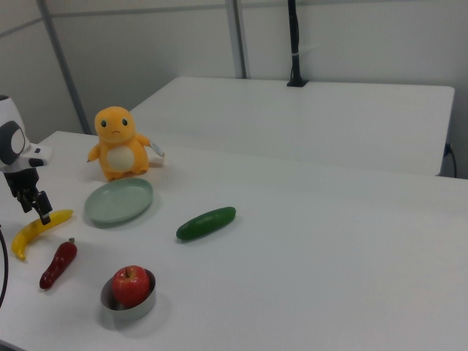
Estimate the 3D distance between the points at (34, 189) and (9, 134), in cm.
20.8
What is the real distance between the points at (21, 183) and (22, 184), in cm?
0.3
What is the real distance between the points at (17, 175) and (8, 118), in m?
0.16
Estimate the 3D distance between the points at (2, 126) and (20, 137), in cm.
5.2
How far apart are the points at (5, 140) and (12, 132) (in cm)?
2.7
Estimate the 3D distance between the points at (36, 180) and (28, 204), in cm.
12.6
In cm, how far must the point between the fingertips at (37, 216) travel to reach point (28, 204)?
4.9
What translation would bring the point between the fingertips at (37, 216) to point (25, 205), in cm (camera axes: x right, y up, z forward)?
-3.7, 3.1, 1.0
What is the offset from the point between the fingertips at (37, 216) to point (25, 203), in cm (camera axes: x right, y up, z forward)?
-3.7, 3.5, 0.7
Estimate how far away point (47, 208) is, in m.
1.14
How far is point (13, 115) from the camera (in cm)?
102.6
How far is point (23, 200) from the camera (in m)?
1.21
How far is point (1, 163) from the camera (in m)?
0.97
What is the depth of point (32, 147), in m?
1.10
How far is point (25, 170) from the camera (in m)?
1.11
